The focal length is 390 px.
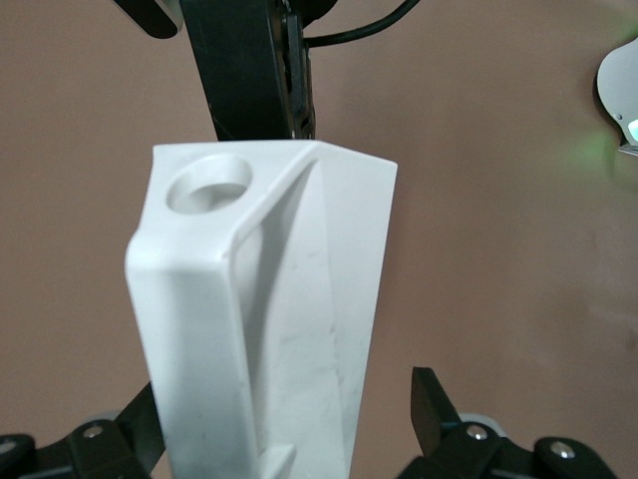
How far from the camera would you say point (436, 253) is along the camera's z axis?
51.2 centimetres

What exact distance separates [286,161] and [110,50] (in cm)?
53.1

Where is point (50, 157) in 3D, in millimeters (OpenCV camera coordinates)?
(-338, -108, 476)

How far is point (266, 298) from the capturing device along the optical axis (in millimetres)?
118

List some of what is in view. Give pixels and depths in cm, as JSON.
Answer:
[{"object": "cup", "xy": [269, 319], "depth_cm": 12.1}]

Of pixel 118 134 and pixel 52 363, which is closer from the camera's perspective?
pixel 52 363

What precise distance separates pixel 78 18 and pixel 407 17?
1.479ft

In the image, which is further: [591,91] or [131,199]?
[591,91]

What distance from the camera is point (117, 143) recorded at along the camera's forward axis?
1.600 feet

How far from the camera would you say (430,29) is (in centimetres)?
56.2

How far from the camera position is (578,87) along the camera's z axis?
1.895ft

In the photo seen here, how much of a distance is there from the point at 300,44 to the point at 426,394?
0.540 ft

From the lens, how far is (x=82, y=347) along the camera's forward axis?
0.449 metres

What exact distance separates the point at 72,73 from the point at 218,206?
0.527 meters

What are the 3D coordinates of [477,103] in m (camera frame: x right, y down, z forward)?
(0.223, -0.202, 0.553)

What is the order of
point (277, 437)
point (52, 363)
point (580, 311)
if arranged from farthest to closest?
point (580, 311) → point (52, 363) → point (277, 437)

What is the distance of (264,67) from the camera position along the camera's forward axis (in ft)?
0.561

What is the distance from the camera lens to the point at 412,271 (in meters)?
0.505
